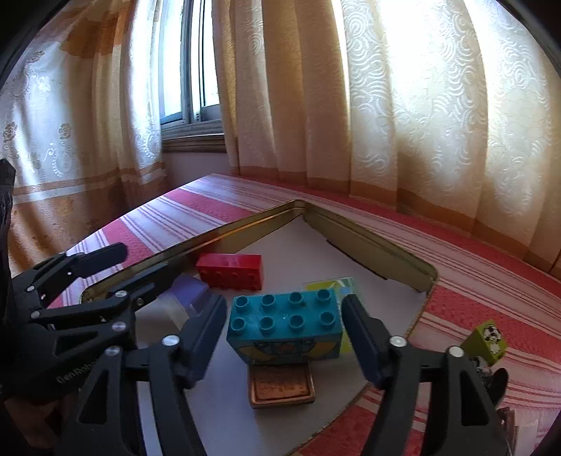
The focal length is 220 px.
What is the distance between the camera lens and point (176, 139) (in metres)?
0.68

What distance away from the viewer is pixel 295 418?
0.11 m

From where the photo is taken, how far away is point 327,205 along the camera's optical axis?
38.1cm

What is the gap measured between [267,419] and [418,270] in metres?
0.18

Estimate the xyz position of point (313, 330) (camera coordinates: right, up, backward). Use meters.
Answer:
(0.016, -0.046, -0.103)

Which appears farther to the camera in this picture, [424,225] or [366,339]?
[424,225]

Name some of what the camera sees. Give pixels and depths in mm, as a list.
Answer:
- teal brick (285, 324): 108 mm
- copper tile (280, 385): 116 mm
- brass-rimmed tray (368, 241): 216 mm

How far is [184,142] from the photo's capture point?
0.67m

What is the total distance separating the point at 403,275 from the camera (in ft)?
0.63

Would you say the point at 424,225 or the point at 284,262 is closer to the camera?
the point at 284,262

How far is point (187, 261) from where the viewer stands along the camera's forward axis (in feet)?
0.69

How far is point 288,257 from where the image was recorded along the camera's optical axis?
243 millimetres

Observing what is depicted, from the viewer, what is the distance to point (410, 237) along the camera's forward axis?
292 millimetres

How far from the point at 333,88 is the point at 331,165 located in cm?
14.7

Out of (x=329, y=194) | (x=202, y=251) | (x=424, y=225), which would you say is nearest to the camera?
(x=202, y=251)

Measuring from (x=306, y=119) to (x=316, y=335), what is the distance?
36.7cm

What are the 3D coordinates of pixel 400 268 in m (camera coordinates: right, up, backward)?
(0.117, -0.027, -0.191)

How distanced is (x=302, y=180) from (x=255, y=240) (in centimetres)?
23.4
